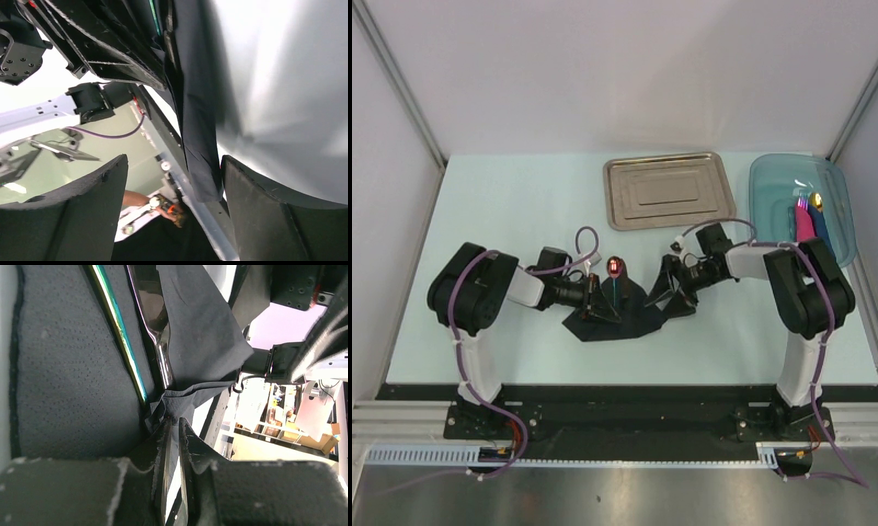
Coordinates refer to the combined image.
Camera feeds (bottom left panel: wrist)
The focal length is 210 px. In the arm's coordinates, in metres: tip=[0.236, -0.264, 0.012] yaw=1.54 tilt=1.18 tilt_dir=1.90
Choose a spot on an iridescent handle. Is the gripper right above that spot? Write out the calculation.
Iridescent handle: pixel (120, 338)
Going straight down, the gripper lands at: (164, 420)
Gap right in the picture ≈ -0.038 m
Gap up in the picture ≈ 0.069 m
Picture right, in the arm's axes = (cos(yaw), sin(yaw)) = (cos(1.54), sin(1.54)) = (0.031, 1.000)
Picture up, in the arm's axes = (-sin(yaw), cos(yaw)) = (-1.000, 0.031)
Move = gap right × picture right + gap up × picture up = -0.038 × (0.031, 1.000) + 0.069 × (-1.000, 0.031) = (-0.070, -0.036) m
New position = tip + move = (0.236, -0.264) + (-0.070, -0.036) = (0.166, -0.300) m
Length of the move = √((-0.070)² + (-0.036)²) = 0.079 m
Lined up (within 0.02 m)? 0.079 ≥ 0.02, so no
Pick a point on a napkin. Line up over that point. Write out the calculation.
Napkin: pixel (201, 336)
Going straight down, the gripper lands at: (164, 420)
Gap right in the picture ≈ 0.052 m
Gap up in the picture ≈ 0.047 m
Picture right, in the arm's axes = (cos(yaw), sin(yaw)) = (cos(1.54), sin(1.54)) = (0.031, 1.000)
Picture up, in the arm's axes = (-sin(yaw), cos(yaw)) = (-1.000, 0.031)
Move = gap right × picture right + gap up × picture up = 0.052 × (0.031, 1.000) + 0.047 × (-1.000, 0.031) = (-0.045, 0.053) m
New position = tip + move = (0.236, -0.264) + (-0.045, 0.053) = (0.191, -0.211) m
Length of the move = √((-0.045)² + 0.053²) = 0.070 m
Lined up to begin with (within 0.02 m)? 0.070 ≥ 0.02, so no
